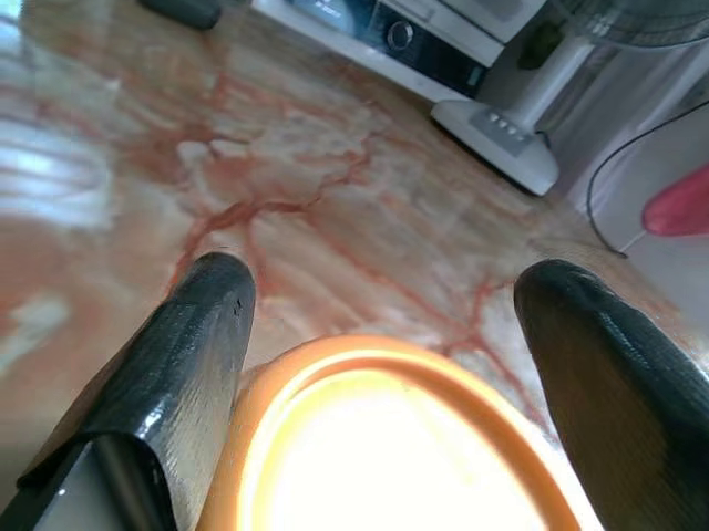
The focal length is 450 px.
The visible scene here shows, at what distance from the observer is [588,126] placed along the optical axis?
0.819 meters

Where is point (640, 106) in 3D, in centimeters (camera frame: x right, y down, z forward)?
(47.7, -26.8, 74.7)

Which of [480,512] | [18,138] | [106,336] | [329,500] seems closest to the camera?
[329,500]

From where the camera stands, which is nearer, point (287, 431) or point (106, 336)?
point (287, 431)

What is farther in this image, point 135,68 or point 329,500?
point 135,68

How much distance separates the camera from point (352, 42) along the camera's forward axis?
0.787 m

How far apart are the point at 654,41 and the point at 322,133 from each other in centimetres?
50.4

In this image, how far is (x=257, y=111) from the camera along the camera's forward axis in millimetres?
381

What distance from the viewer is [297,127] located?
0.402m

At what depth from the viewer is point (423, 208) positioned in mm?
419

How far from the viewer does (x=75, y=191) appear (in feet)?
0.679

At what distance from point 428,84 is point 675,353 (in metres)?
0.911

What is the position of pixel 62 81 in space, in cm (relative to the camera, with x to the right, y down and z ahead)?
(-17.6, -11.1, 26.6)

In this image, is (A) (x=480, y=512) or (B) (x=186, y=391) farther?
(A) (x=480, y=512)

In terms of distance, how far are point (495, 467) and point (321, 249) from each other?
0.169 m

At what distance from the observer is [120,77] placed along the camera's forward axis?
0.304 meters

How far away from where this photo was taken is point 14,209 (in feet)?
0.598

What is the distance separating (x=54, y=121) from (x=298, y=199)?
0.472 feet

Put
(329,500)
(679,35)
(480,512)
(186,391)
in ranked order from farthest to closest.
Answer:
(679,35), (480,512), (329,500), (186,391)

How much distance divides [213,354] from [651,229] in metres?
0.826

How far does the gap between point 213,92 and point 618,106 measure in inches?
28.42

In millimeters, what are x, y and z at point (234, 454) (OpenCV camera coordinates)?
(-26, 40, 95)

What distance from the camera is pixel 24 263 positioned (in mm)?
167
